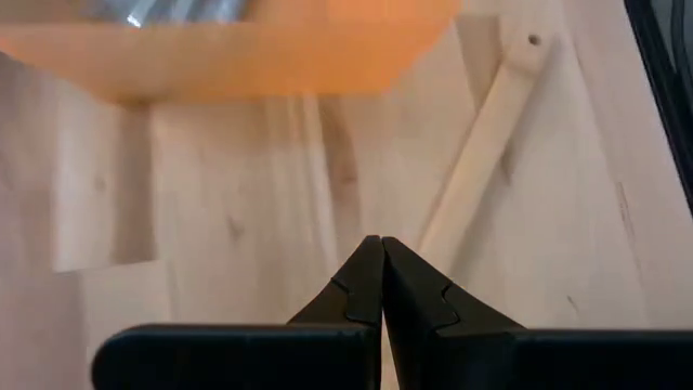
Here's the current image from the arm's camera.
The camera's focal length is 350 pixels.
Which is closer to the camera if you compare the spot at (200, 187) and the spot at (644, 124)?
the spot at (200, 187)

From the viewpoint of this shot, is the spot at (596, 277) under 4.9 inches away? Reply YES or NO.
NO

From the camera, how far is the spot at (401, 280)? Round it. Don't use digits.
three inches

